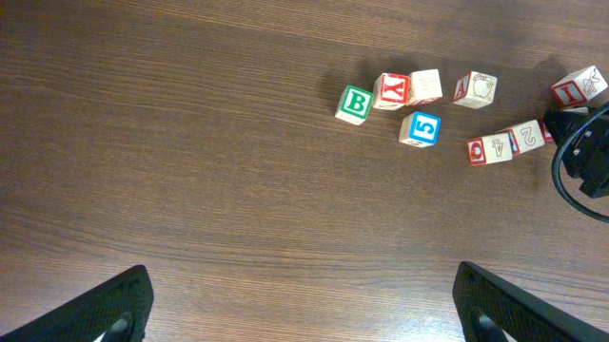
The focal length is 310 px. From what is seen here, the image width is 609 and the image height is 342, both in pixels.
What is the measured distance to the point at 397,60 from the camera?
360mm

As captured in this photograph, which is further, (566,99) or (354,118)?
(566,99)

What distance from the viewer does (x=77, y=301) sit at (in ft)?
0.228

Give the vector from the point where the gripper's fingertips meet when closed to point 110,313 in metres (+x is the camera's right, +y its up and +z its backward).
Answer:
(-0.047, -0.001, 0.020)

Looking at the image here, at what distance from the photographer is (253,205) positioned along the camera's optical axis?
34.3cm

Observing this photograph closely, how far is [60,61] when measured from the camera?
33.7 centimetres

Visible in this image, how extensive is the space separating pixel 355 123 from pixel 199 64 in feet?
0.614

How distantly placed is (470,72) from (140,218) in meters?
0.392

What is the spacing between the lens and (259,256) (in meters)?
0.341

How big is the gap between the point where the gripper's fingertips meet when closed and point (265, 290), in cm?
26.7

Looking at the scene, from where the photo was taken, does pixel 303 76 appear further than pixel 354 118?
Yes

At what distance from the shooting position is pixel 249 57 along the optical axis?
0.349 metres

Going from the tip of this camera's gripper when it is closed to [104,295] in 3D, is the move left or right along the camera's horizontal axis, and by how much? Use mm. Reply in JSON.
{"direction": "left", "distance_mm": 47}

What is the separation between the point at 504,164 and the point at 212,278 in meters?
0.361

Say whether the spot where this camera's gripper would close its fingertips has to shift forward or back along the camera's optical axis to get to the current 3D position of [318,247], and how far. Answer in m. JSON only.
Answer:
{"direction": "forward", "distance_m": 0.250}

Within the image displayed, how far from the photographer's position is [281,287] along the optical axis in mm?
341

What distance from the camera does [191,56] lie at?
34.6cm

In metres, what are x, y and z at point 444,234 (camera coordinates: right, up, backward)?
(0.161, -0.072, -0.355)

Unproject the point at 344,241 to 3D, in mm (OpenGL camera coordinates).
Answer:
(45, -78, -348)

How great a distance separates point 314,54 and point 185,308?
31.7 cm

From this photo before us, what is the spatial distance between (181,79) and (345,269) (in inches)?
11.09

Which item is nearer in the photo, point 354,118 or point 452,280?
point 354,118

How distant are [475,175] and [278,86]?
25.1cm

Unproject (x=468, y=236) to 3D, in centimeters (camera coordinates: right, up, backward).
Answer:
(19.0, -7.4, -35.7)

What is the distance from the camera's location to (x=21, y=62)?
33.4 cm
